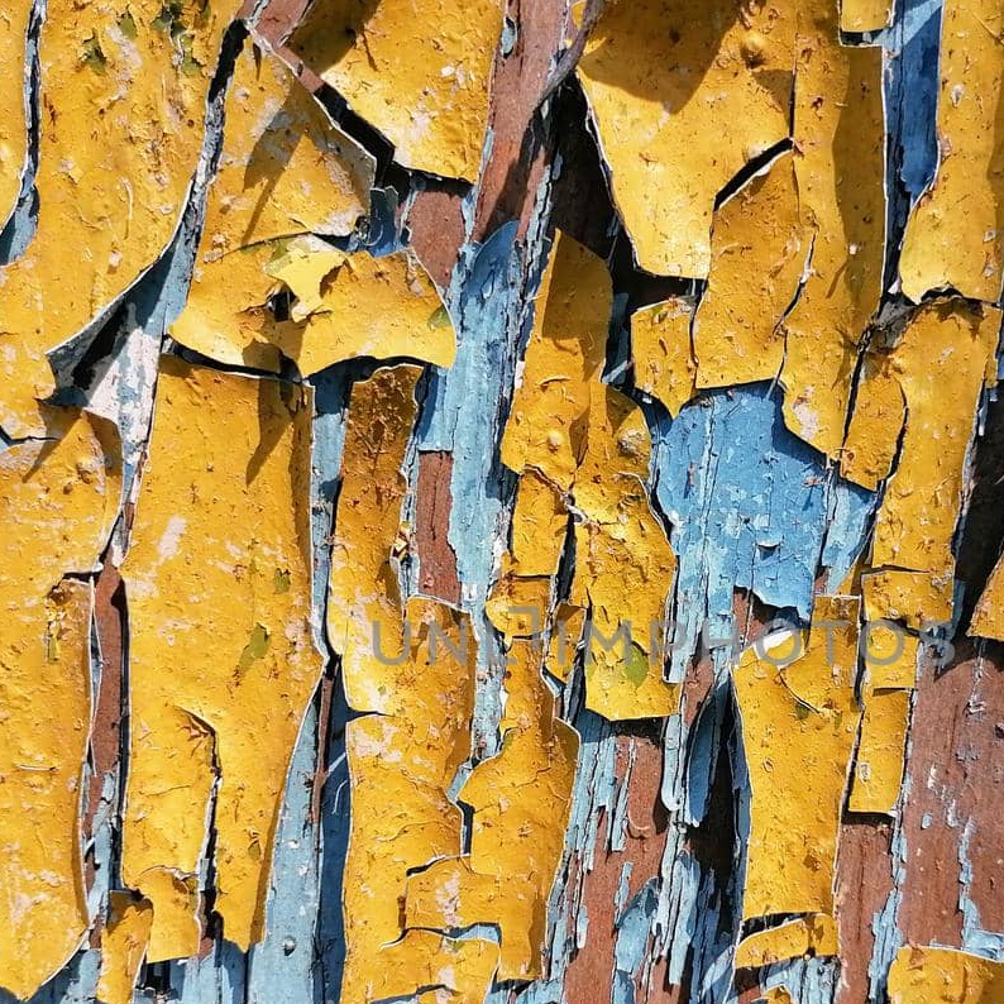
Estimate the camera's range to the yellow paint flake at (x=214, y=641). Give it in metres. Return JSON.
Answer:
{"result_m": 0.135}
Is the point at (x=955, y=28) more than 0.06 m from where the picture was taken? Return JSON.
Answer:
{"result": true}
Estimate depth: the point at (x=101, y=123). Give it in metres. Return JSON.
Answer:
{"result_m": 0.128}
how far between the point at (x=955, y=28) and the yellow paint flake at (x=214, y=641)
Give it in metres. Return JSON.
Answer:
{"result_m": 0.096}
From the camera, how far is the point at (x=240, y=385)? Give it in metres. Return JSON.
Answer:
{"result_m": 0.133}
